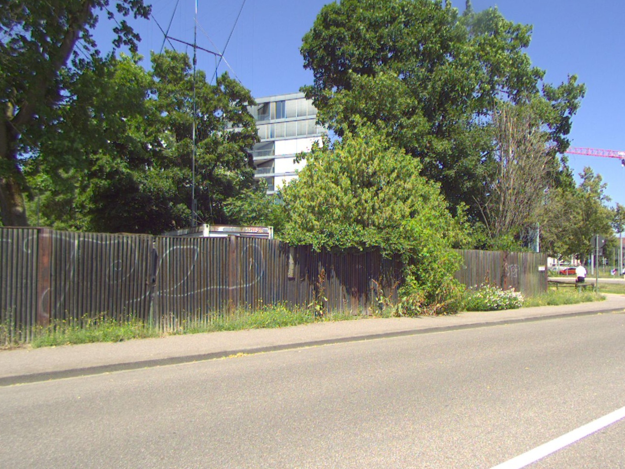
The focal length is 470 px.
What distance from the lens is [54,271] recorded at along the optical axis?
8583 mm

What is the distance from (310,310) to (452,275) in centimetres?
520

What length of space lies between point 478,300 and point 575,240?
26596 mm

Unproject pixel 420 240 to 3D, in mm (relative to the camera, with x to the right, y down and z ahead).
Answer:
(3477, 197, 15385)

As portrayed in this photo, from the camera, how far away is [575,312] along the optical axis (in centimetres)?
1585

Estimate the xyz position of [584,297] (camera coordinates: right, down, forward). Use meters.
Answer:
(11.75, 2.65, 20.89)

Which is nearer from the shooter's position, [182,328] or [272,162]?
[182,328]

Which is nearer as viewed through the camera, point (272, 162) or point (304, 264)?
point (304, 264)

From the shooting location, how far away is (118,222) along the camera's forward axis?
32017 mm

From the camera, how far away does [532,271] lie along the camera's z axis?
790 inches

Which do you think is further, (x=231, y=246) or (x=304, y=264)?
(x=304, y=264)

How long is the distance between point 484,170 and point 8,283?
18.5 metres

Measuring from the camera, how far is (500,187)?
2038cm

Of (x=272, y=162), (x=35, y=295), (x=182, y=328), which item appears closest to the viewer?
(x=35, y=295)

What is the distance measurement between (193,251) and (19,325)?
3602 mm

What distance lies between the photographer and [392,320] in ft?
38.8

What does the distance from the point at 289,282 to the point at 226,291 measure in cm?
185

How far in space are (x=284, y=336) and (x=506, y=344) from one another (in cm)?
424

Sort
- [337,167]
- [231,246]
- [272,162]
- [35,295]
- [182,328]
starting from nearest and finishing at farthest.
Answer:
[35,295] < [182,328] < [231,246] < [337,167] < [272,162]

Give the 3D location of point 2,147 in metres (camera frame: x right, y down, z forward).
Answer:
(-10.50, -2.82, 15.64)

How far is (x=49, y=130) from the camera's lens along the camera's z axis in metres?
14.8

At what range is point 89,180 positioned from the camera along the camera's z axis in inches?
1046

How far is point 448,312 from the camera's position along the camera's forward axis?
13965 millimetres
